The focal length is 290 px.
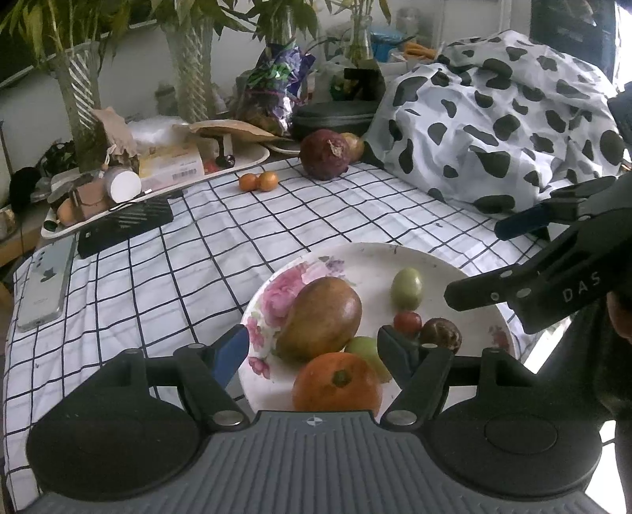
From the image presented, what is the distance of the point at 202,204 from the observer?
380 mm

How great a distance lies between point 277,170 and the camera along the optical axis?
0.46 meters

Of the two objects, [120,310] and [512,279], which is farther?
[120,310]

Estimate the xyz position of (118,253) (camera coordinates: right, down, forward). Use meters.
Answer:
(-0.240, -0.012, 0.303)

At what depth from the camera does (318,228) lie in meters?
0.34

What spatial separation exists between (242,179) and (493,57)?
637mm

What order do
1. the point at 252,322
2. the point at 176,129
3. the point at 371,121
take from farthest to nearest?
the point at 371,121, the point at 176,129, the point at 252,322

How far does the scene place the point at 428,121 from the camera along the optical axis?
438 mm

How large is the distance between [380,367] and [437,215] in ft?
0.86

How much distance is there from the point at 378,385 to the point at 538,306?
0.09 m

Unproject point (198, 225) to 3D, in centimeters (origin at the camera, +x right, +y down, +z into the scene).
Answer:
(-14.2, -4.6, 34.0)

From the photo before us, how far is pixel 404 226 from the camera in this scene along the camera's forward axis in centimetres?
33.9

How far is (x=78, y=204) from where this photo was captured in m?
0.32

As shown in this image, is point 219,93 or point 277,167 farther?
point 219,93

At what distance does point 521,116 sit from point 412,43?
0.49m

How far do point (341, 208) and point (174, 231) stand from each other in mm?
213

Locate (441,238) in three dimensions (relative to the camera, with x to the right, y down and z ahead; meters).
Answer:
(0.151, -0.029, 0.326)

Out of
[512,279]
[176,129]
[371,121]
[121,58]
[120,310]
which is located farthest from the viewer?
[121,58]

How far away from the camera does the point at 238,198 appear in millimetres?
393

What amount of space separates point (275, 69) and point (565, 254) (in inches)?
21.32

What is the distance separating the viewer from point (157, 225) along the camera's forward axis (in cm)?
34.4

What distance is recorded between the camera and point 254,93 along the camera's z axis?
486 mm
